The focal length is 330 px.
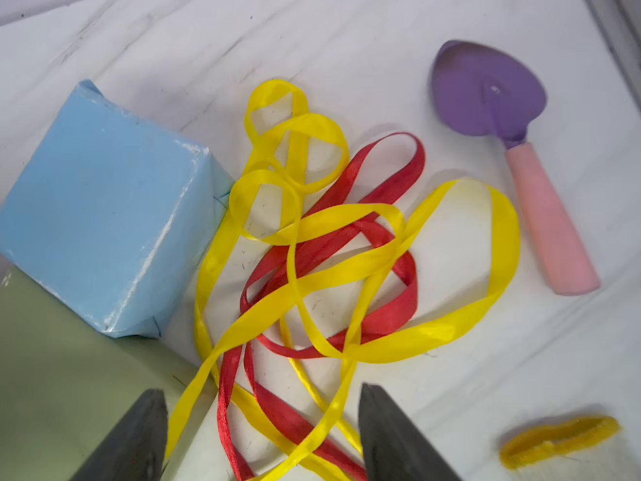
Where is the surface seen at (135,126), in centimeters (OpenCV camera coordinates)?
(-13.2, -7.6, 20.9)

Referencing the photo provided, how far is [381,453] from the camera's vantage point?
8.7cm

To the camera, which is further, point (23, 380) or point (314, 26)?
point (314, 26)

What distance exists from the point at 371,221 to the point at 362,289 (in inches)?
2.02

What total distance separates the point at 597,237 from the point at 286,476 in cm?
28.1

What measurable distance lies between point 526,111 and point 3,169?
48.2 cm

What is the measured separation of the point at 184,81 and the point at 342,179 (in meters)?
0.186

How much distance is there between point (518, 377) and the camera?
0.872ft

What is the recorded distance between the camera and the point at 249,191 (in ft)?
0.921

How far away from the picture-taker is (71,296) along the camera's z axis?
19.0 cm

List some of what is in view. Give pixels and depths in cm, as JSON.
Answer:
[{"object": "pink handle", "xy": [551, 221], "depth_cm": 25.8}, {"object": "light blue box", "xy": [105, 207], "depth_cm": 19.9}]

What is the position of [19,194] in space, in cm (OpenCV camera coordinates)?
(-21.9, -3.1, 20.0)

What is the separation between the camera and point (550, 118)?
11.79 inches

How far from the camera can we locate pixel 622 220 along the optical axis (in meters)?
0.286

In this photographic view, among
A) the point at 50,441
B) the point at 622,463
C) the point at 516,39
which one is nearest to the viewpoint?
the point at 50,441

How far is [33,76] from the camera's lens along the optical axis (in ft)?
0.996

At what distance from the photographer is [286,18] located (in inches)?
12.45

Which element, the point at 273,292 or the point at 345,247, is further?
the point at 345,247
